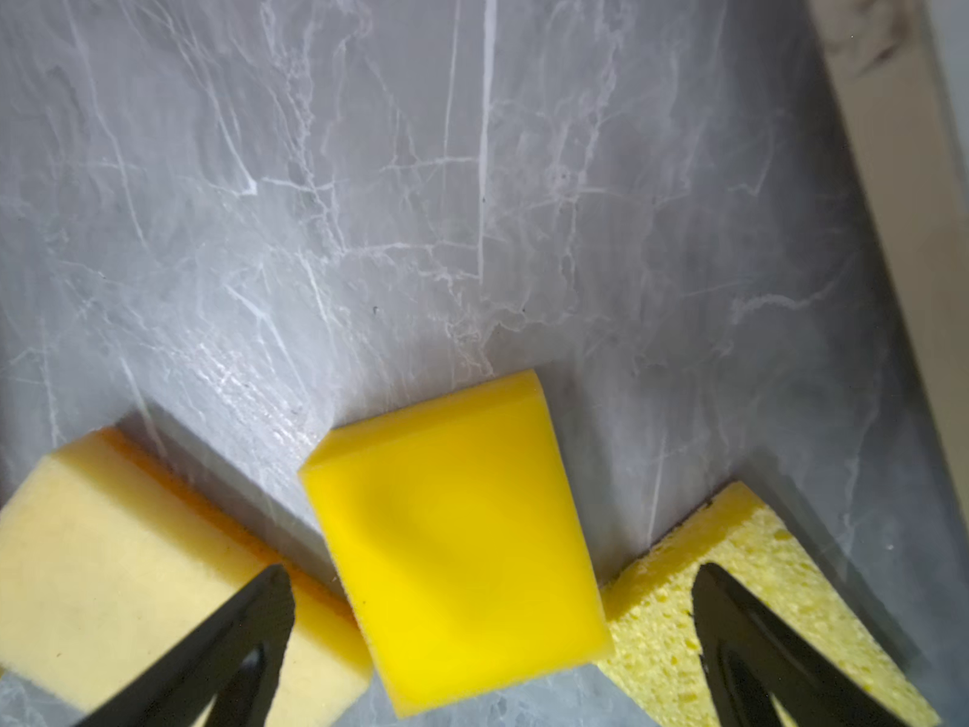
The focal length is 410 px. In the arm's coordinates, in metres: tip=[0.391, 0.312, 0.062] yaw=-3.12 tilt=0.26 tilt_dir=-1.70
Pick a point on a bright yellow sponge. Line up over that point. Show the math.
Bright yellow sponge: at (458, 540)
Spot straight below the gripper: (491, 519)
Gap right in the image ≈ -0.010 m
Gap up in the image ≈ -0.007 m
Image right, in the arm's axes = (cos(yaw), sin(yaw)) = (cos(-3.12), sin(-3.12)) = (-1.000, -0.022)
Image up, in the arm's axes = (-sin(yaw), cos(yaw)) = (0.022, -1.000)
Move = gap right × image right + gap up × image up = -0.010 × (-1.000, -0.022) + (-0.007) × (0.022, -1.000) = (0.010, 0.007) m
Goal = tip + move = (0.391, 0.312) + (0.010, 0.007) = (0.401, 0.319) m
Length of the move = √(0.010² + 0.007²) = 0.012 m
Already lined up (within 0.02 m)? 0.012 < 0.02, so yes
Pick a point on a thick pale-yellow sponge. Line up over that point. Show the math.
Thick pale-yellow sponge: at (113, 554)
Spot straight below the gripper: (491, 519)
Gap right in the image ≈ -0.112 m
Gap up in the image ≈ -0.011 m
Image right, in the arm's axes = (cos(yaw), sin(yaw)) = (cos(-3.12), sin(-3.12)) = (-1.000, -0.022)
Image up, in the arm's axes = (-sin(yaw), cos(yaw)) = (0.022, -1.000)
Move = gap right × image right + gap up × image up = -0.112 × (-1.000, -0.022) + (-0.011) × (0.022, -1.000) = (0.112, 0.013) m
Goal = tip + move = (0.391, 0.312) + (0.112, 0.013) = (0.503, 0.325) m
Length of the move = √(0.112² + 0.013²) = 0.113 m
Already lined up (within 0.02 m)? 0.113 ≥ 0.02, so no
